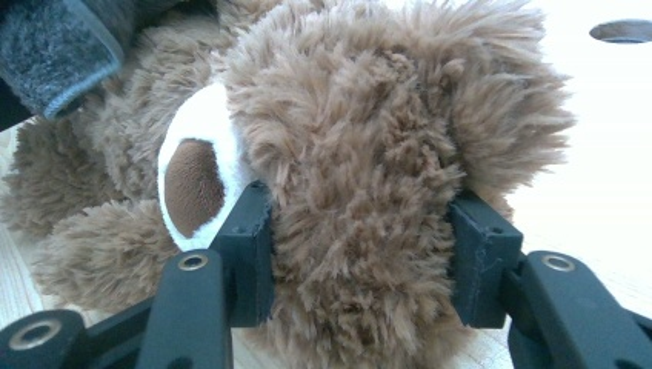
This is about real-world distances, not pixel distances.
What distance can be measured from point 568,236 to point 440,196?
11.0 centimetres

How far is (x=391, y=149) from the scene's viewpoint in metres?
0.081

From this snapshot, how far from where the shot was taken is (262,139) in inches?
3.35

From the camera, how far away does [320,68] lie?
0.085 meters

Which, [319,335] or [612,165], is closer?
[319,335]

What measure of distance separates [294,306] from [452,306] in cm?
3.9

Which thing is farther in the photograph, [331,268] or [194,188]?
[194,188]

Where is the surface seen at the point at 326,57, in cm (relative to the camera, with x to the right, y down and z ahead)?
(0.0, -3.2, 8.4)

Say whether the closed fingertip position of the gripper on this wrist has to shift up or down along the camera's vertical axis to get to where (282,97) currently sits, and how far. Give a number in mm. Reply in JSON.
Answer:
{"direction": "up", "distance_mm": 29}

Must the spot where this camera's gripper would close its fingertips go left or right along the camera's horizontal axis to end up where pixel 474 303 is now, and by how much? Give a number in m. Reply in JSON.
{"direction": "right", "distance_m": 0.025}

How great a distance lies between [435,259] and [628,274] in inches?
4.31

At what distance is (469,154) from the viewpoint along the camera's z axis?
0.083m

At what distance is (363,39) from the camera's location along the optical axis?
3.29 inches

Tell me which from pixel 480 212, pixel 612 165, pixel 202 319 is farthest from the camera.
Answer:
pixel 612 165

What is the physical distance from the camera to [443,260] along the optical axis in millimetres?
82

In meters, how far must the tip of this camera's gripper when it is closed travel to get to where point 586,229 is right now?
0.118

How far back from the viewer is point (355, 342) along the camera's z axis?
8.1 cm

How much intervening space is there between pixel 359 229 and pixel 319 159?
0.019 metres

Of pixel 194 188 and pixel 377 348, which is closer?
pixel 377 348

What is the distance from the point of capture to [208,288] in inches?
2.35

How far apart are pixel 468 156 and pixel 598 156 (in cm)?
15.2

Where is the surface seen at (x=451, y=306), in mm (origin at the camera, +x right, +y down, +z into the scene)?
(31, 31, 83)

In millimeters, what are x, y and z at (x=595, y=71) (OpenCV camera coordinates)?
(196, -81, 240)

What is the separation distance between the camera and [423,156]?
0.265 ft

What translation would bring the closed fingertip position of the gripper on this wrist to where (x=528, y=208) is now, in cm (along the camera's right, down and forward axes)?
(9.3, 0.6, 5.5)

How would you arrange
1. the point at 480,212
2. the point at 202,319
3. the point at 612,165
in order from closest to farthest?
the point at 202,319
the point at 480,212
the point at 612,165
